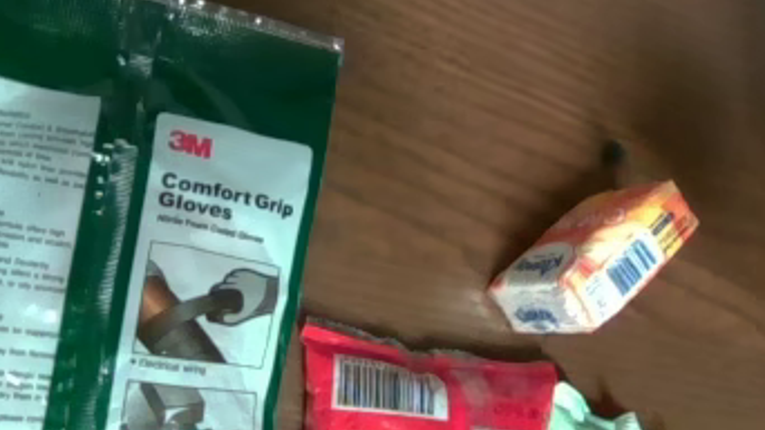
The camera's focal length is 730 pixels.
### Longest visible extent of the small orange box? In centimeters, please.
Around 8.7 centimetres.

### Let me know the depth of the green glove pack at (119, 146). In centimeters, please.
Around 25.3 centimetres.

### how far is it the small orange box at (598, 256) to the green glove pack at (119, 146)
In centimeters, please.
Around 18.2 centimetres.

